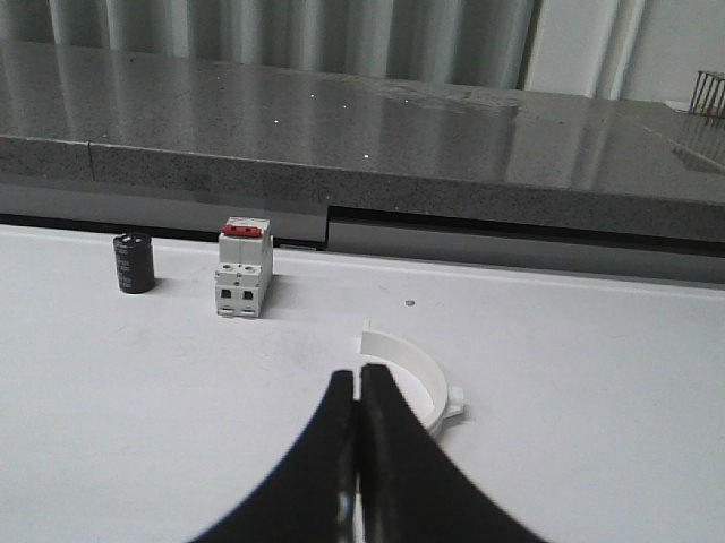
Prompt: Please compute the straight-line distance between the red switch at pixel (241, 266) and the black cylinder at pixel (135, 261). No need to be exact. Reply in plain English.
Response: Straight-line distance, the red switch at pixel (241, 266) to the black cylinder at pixel (135, 261): 9 centimeters.

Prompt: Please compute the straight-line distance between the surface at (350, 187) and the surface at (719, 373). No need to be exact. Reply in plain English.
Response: Straight-line distance, the surface at (350, 187) to the surface at (719, 373): 35 centimeters.

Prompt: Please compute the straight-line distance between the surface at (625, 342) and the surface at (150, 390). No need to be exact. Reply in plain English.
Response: Straight-line distance, the surface at (625, 342) to the surface at (150, 390): 39 centimeters.

